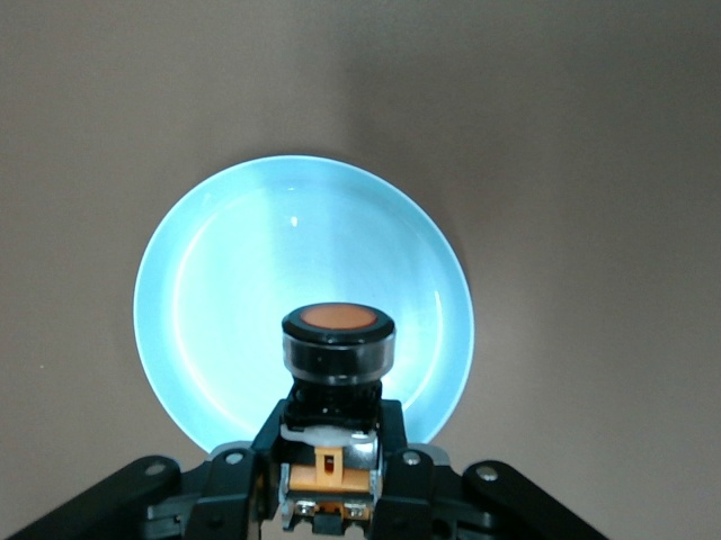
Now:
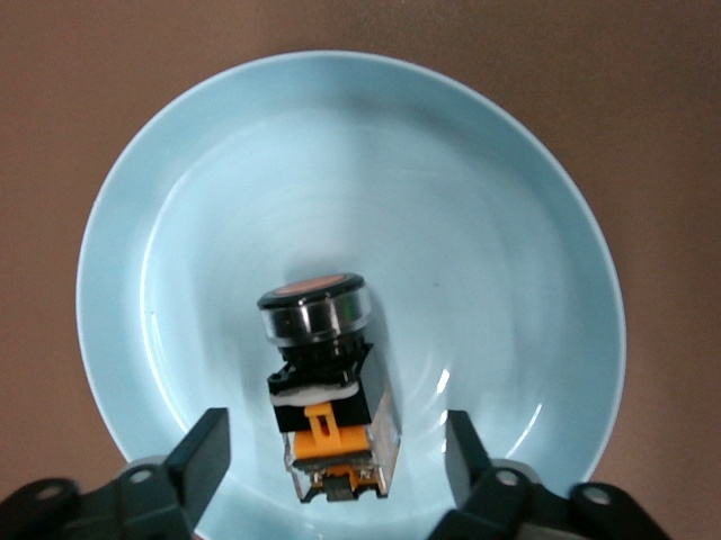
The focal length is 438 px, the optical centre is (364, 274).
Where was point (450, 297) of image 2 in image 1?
[380, 304]
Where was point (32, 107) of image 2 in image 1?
[99, 156]
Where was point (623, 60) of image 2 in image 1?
[484, 174]
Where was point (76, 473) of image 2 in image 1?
[105, 418]
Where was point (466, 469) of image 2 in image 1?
on the gripper
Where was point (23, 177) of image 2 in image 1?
[85, 203]
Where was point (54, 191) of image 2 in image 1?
[109, 216]
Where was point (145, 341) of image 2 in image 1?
[174, 324]
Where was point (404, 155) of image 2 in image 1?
[357, 217]
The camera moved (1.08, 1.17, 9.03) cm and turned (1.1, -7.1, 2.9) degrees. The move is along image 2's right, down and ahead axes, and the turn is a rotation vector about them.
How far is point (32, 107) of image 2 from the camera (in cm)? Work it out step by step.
In image 1: (99, 156)
Lens distortion: small
With the camera's turn undone = (99, 156) rotated by (-1.1, 7.1, -2.9) degrees = (164, 183)
Disparity in x = 164 - 32 = 132 px
Pixels from centre = 164 - 364 = -200 px
Depth = (focal length * move right - pixels from centre * move ahead) / disparity = (438 * 1.08 - (-200) * 9.03) / 132 = (473.04 - (-1806)) / 132 = 2279.04 / 132 = 17.3 cm
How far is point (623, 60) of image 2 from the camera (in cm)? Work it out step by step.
In image 1: (484, 174)
Lens distortion: small
With the camera's turn undone = (484, 174) rotated by (-1.1, 7.1, -2.9) degrees = (539, 171)
Disparity in y = 171 - 60 = 111 px
Pixels from centre = 171 - 274 = -103 px
Depth = (focal length * move down - pixels from centre * move ahead) / disparity = (438 * 1.17 - (-103) * 9.03) / 111 = (512.46 - (-930.09)) / 111 = 1442.55 / 111 = 13.0 cm
